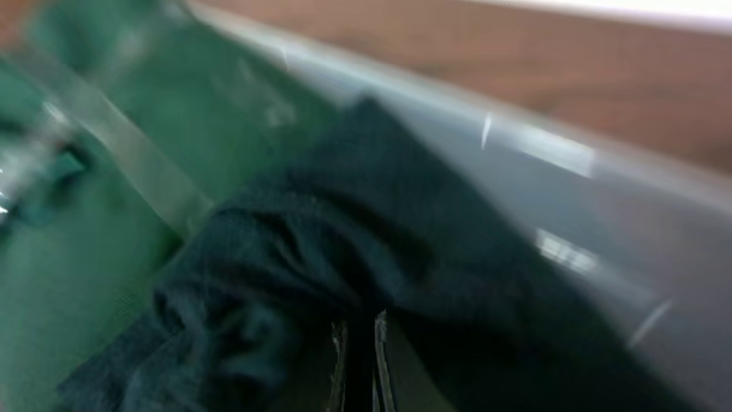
Question: What's the spatial distance between pixel (601, 244) and pixel (268, 401)?
(A) 89 cm (B) 19 cm (C) 9 cm (D) 42 cm
Answer: (B)

Question: distance camera pixel (60, 151)
(A) 8 cm (B) 13 cm
Answer: (B)

Question: Measure how far pixel (134, 292) and pixel (171, 202) are from each other.
(A) 15 cm (B) 5 cm (C) 8 cm (D) 3 cm
Answer: (D)

Question: What's the distance to pixel (268, 401) from the camera position?
(A) 8 cm (B) 13 cm (C) 5 cm (D) 21 cm
Answer: (A)

Question: What's the camera's distance to pixel (143, 320)?
(A) 3 cm (B) 1 cm (C) 10 cm (D) 5 cm
Answer: (C)

